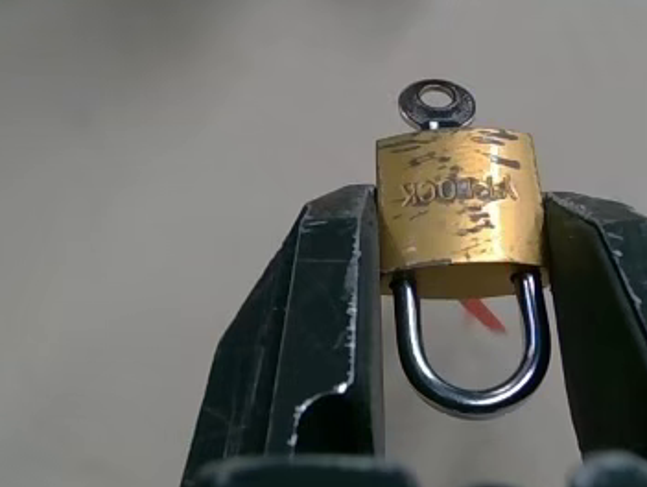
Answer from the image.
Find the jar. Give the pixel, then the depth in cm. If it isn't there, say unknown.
unknown
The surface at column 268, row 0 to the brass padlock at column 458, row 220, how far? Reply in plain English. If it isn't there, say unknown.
Straight-line distance, the surface at column 268, row 0 to the brass padlock at column 458, row 220: 12.1 cm.
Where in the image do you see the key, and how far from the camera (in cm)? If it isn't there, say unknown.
column 435, row 104, 12.3 cm
